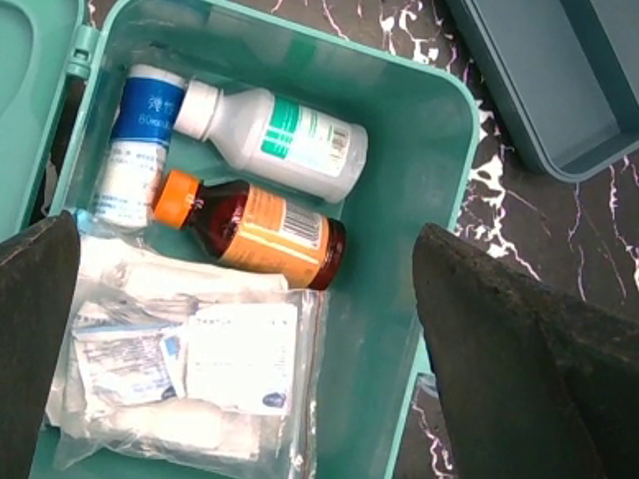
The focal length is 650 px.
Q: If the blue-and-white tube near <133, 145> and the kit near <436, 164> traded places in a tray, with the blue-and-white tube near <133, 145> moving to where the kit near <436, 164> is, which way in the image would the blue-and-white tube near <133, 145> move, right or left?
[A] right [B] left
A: [A]
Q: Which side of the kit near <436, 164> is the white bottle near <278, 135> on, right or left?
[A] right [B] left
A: [B]
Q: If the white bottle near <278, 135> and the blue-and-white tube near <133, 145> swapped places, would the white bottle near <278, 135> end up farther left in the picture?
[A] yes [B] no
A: [A]
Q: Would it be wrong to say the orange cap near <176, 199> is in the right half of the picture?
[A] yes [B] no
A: [A]
